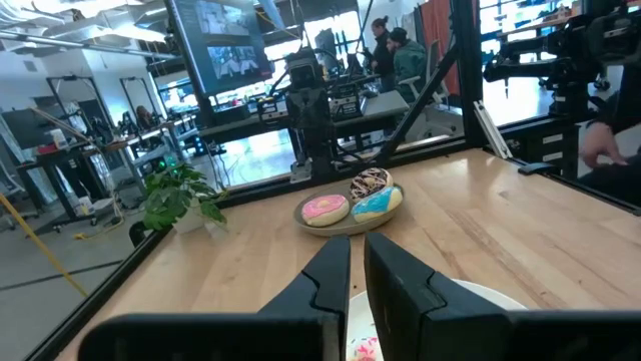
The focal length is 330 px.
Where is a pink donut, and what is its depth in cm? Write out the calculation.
Position in the image: (326, 210)
Opposite edges: (303, 217), (348, 202)
Apparent size = √((348 − 303)² + (217 − 202)²) = 47 px
True size ≈ 7.7 cm
Depth = focal length × true size ÷ apparent size = 330 × 7.7 ÷ 47 = 54.1 cm
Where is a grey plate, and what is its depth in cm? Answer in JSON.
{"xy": [346, 227], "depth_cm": 48.5}
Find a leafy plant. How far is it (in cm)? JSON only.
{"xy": [176, 186], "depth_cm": 64.2}
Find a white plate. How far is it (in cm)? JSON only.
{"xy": [362, 329], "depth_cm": 32.0}
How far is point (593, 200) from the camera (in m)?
0.42
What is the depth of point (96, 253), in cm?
269.8
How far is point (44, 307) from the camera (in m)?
2.06
